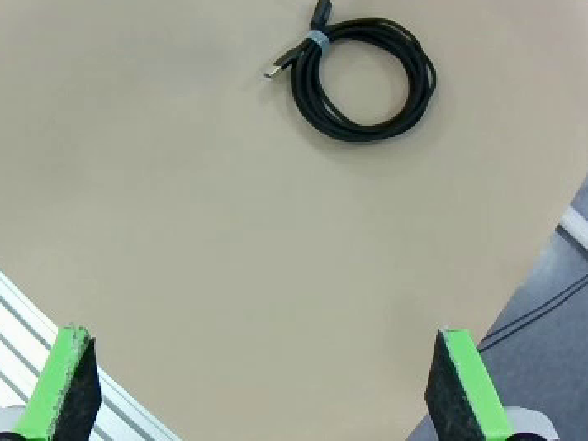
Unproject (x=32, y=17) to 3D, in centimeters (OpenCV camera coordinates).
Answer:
(-24.2, -18.9, 49.7)

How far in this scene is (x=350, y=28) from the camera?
20.27 inches

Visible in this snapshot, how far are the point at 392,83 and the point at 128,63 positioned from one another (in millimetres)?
236

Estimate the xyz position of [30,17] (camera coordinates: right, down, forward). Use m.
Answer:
(-0.244, -0.189, 0.497)

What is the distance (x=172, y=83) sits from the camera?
500 mm

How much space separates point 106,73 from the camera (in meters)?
0.495

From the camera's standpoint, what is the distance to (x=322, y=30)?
1.685 ft

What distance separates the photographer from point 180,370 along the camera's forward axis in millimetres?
458

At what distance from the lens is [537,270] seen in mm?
1492

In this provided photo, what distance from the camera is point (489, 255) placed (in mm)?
506

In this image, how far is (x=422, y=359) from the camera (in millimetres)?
482

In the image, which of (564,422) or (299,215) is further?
(564,422)

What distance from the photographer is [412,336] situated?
0.485m

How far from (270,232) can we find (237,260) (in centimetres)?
3.5

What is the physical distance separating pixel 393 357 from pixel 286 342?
90 millimetres

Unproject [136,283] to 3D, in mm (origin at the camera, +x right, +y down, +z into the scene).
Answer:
(-125, 51, 466)

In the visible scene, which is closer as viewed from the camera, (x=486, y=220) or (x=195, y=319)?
(x=195, y=319)

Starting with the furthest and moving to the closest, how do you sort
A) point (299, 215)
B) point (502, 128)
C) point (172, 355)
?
1. point (502, 128)
2. point (299, 215)
3. point (172, 355)

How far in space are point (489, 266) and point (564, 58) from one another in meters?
0.235

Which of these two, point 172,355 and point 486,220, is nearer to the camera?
point 172,355

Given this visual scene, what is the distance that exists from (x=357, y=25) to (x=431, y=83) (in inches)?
3.31

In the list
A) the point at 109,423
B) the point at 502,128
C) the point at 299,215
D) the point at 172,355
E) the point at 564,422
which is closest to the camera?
the point at 172,355

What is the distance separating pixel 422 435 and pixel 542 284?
499mm
